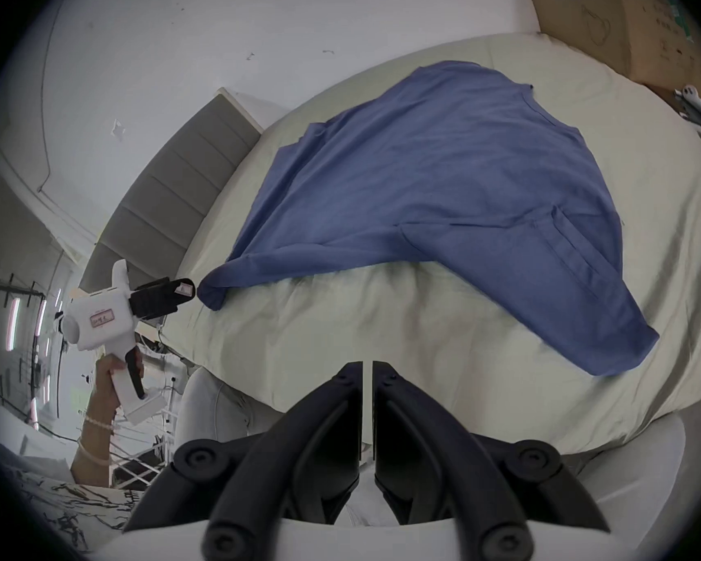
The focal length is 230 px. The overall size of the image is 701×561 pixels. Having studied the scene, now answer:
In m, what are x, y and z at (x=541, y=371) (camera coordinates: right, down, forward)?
(0.135, 0.068, 0.121)

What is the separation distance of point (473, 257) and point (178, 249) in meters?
0.97

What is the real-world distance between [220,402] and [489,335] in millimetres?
397

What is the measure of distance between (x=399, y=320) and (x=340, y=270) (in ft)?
0.32

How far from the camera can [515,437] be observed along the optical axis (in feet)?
0.36

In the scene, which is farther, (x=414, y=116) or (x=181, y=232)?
(x=181, y=232)

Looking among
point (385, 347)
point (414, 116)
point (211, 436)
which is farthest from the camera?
point (414, 116)

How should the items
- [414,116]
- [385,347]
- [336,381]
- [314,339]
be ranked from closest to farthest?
[336,381] < [385,347] < [314,339] < [414,116]

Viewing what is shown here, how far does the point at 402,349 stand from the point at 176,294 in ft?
1.15

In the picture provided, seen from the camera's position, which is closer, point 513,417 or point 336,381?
point 336,381

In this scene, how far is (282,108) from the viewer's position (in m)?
0.98

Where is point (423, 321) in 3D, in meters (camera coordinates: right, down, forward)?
(0.062, 0.035, 0.189)

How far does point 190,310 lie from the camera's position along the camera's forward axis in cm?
47.6

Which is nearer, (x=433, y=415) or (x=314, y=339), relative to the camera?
(x=433, y=415)

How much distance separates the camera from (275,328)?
0.931ft

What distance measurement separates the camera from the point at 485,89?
28.1cm

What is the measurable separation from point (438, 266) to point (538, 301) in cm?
9.5

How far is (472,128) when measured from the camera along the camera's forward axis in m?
0.26

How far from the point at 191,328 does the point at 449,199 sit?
1.789 feet

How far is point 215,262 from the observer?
0.51 m

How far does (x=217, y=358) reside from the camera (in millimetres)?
336

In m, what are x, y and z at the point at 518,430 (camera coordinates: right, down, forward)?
(0.116, 0.108, 0.112)

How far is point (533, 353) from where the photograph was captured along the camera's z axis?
130 millimetres
